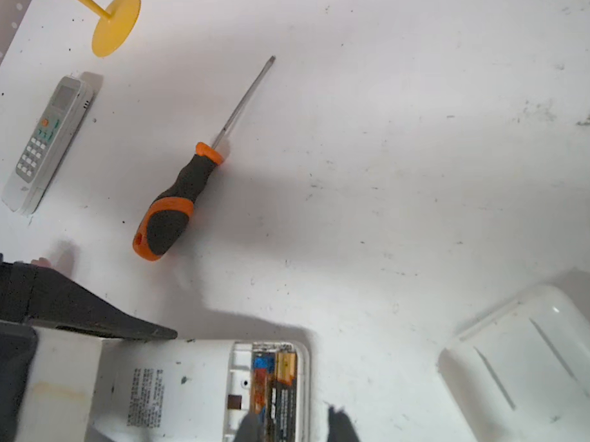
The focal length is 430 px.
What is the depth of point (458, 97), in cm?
21.6
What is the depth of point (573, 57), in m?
0.192
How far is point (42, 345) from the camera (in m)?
0.121
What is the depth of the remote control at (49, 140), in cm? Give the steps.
Real size ≈ 13.3 cm
Edges: (13, 210), (81, 80)
Size in pixels = √((81 − 13)² + (210 − 80)²) = 147 px
Distance from the camera = focal length × real size ÷ size in pixels = 430 × 13.3 ÷ 147 = 38.9 cm
